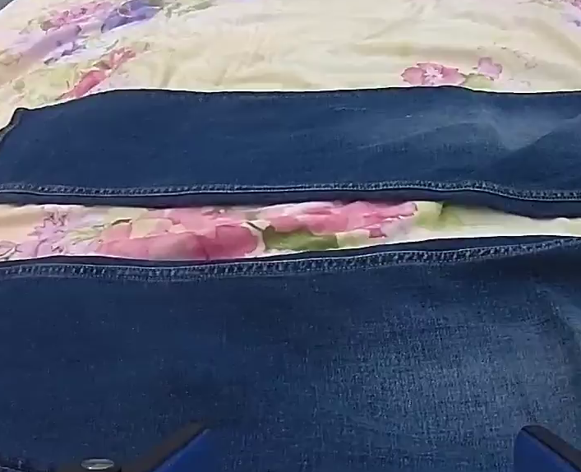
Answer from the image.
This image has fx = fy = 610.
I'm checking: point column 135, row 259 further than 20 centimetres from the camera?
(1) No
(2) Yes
2
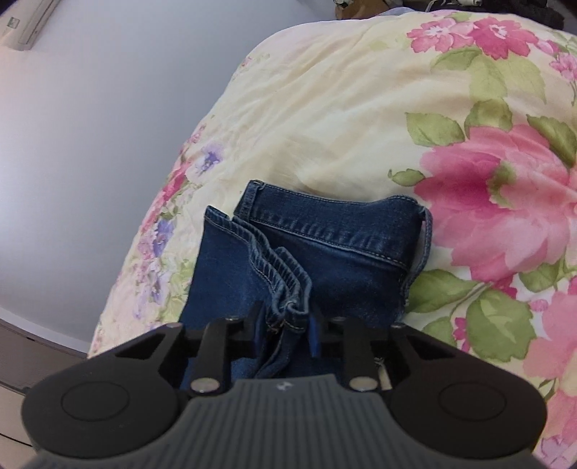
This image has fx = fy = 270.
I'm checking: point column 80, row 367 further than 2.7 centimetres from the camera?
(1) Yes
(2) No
1
